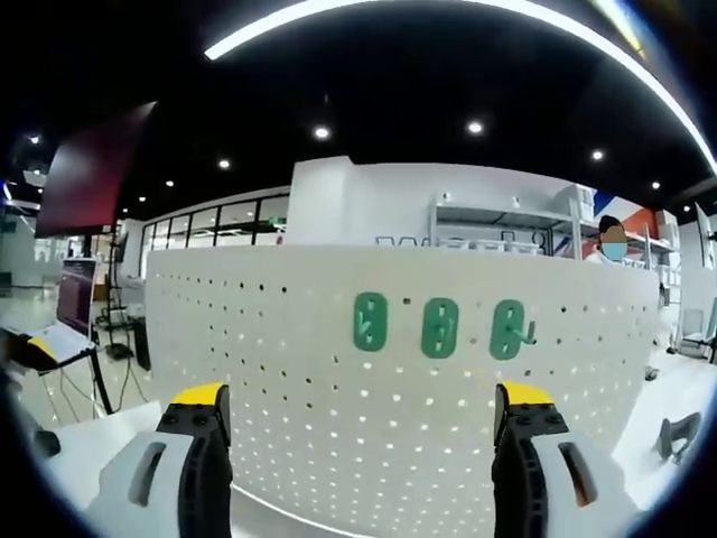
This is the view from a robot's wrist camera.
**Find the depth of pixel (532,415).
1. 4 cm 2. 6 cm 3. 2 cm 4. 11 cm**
2

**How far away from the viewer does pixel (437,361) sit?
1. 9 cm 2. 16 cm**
2

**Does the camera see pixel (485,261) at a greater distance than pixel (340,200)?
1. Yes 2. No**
2

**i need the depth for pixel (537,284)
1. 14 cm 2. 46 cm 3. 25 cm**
1

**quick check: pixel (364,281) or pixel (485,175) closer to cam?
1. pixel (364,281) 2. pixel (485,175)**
1

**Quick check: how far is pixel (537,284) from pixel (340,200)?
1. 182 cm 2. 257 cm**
2

